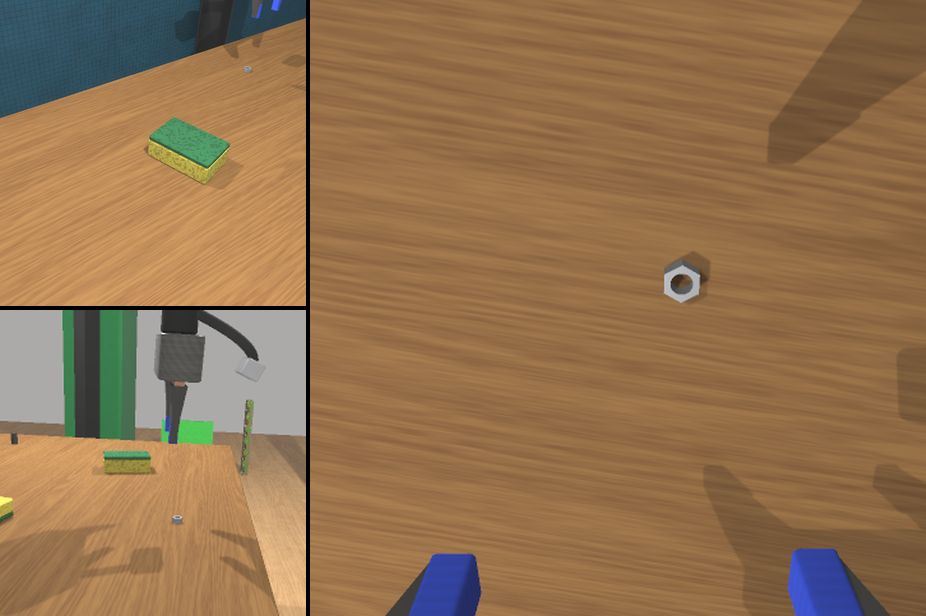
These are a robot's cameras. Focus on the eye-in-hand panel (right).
Q: I'd like to know the distance between the spot at pixel (608, 150) and the nut near (686, 290).
A: 5.8 cm
Q: Estimate the camera's range to the nut near (686, 290).
A: 21.6 cm
Q: Relative to the camera, is the spot at pixel (669, 533) farther off than the spot at pixel (699, 105)?
A: yes
Q: Let me know the depth of the spot at pixel (412, 176).
A: 21.0 cm
Q: Which is at less depth: the spot at pixel (382, 369) or the spot at pixel (705, 243)?
A: the spot at pixel (705, 243)
Q: What's the camera depth reading for the spot at pixel (608, 150)?
A: 20.1 cm
Q: Estimate the distance from the camera to the spot at pixel (320, 283).
A: 23.1 cm
